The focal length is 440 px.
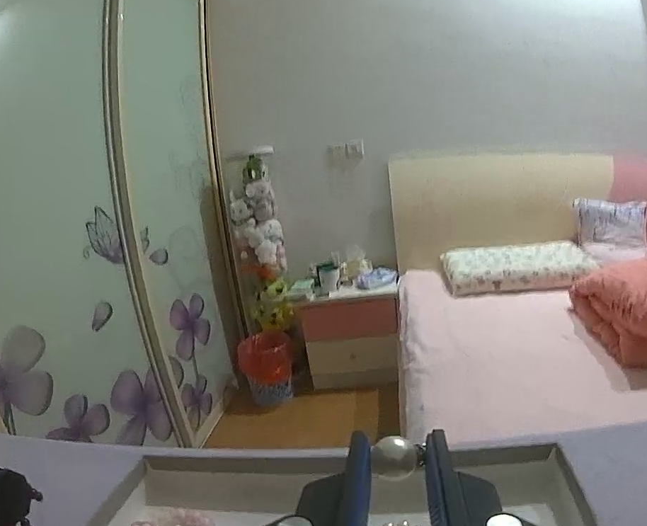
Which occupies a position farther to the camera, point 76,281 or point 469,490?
point 76,281

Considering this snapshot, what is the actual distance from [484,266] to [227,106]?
155.7cm

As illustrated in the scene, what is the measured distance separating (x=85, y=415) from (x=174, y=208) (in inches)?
38.39

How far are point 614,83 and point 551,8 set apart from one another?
541 millimetres

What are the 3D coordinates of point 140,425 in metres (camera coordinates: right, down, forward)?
(-0.674, 0.541, 1.380)

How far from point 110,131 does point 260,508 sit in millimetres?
1489

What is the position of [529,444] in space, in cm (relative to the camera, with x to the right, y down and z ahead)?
(13.9, 12.1, 25.2)

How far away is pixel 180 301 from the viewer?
1.788m

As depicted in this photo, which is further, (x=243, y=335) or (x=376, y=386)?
(x=243, y=335)

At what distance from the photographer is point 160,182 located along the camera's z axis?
171.7 cm

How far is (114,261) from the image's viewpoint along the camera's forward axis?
139.9 cm

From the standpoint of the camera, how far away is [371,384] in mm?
1978

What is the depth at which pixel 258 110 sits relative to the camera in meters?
2.206

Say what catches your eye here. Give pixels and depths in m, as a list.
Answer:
- large pearl [397, 458]: 0.113 m
- pink bed [542, 359]: 1.068 m

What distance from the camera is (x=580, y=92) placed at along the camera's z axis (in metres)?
1.896

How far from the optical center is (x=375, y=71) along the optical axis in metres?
2.078

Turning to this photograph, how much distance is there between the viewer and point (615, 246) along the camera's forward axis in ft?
5.777

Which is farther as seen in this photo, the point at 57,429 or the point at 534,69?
the point at 534,69
